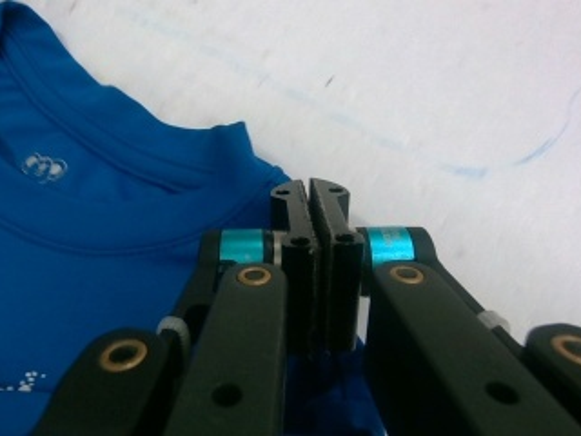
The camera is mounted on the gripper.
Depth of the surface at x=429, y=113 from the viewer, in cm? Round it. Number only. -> 14
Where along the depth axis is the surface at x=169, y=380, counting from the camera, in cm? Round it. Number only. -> 6
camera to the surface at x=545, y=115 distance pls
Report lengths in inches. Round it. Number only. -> 5
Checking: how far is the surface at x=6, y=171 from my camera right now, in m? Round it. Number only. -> 0.12
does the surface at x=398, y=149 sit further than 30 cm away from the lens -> nope
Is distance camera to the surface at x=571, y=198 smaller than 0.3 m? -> yep
